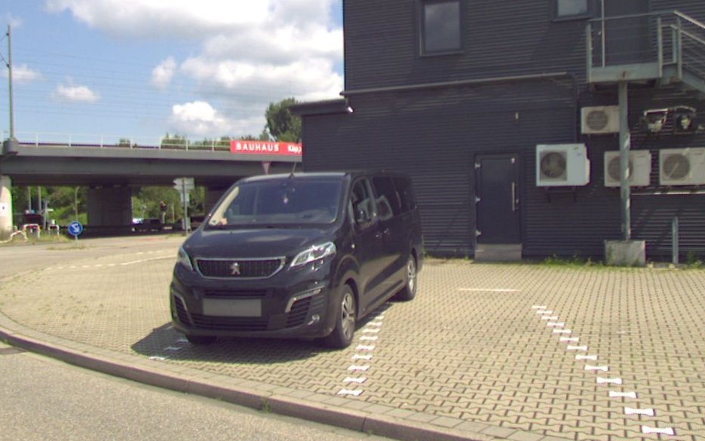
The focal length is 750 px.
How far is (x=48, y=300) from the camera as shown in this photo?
12.4m

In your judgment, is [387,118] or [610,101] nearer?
[610,101]

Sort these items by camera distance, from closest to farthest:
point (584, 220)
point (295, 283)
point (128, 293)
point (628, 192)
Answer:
1. point (295, 283)
2. point (128, 293)
3. point (628, 192)
4. point (584, 220)

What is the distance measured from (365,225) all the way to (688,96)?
9.99 m

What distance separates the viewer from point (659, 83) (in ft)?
51.2

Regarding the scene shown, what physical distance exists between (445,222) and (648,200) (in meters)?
4.24

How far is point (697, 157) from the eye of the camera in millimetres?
15085

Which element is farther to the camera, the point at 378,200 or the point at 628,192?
the point at 628,192

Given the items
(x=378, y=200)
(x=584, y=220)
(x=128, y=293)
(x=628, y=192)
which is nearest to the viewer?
(x=378, y=200)

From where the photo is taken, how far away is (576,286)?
1203 centimetres

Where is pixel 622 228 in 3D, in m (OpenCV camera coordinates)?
(5.60, 0.16, 15.96)

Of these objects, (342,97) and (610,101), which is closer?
(610,101)

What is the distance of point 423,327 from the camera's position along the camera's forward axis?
28.3 ft

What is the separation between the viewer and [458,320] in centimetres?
904

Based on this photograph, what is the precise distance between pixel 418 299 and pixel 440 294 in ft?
1.84

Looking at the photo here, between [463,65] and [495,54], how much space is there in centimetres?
74

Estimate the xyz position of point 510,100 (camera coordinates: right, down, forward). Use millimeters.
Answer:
(3448, -2559, 16658)

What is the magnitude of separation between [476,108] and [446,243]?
9.89 ft

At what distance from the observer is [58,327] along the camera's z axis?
9.58 metres

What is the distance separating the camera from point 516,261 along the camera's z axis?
51.7 feet

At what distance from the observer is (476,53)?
16.9 metres

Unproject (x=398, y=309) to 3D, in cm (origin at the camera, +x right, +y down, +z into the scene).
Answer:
(61, 115, 1006)

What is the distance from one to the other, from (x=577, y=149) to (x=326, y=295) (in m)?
9.82
